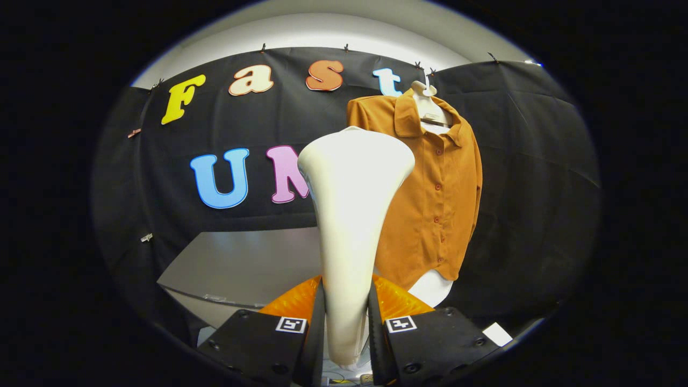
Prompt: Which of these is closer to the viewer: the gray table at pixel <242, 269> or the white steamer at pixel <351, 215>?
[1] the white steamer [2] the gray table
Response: 1

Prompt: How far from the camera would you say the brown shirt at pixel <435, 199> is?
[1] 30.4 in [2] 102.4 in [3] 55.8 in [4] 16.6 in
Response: 4

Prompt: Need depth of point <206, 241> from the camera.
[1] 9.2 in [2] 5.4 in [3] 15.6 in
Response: 3

